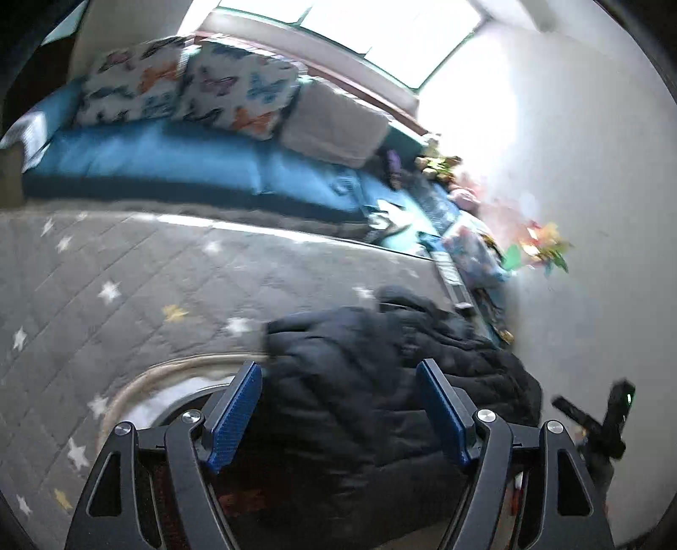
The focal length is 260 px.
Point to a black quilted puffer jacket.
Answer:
(381,381)

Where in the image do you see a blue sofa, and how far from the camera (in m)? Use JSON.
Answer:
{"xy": [169, 161], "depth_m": 0.788}

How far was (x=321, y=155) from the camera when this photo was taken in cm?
140.3

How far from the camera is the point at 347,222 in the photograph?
1253 millimetres

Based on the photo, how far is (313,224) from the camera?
117.2 cm

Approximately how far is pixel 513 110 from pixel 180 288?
7.887 feet

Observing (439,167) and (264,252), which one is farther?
(439,167)

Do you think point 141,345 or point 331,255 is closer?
point 141,345

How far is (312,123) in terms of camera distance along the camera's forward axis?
50.33 inches

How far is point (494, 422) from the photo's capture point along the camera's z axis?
66 mm

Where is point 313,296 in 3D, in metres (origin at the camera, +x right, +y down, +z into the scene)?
(-0.037, 0.004, 0.385)

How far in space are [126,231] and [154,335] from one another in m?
0.165

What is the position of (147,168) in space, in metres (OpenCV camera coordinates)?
(-0.729, -0.477, 0.711)

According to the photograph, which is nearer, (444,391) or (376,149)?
(444,391)

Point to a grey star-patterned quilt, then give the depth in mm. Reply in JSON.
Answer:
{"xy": [127, 275], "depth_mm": 229}

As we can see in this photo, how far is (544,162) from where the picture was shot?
3.959ft

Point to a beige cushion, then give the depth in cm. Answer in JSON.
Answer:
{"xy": [334, 127], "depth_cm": 132.8}

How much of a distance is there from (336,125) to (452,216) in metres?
0.960

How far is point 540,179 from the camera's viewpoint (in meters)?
1.252

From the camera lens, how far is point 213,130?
104.5cm

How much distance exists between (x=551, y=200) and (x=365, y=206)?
1.276 m
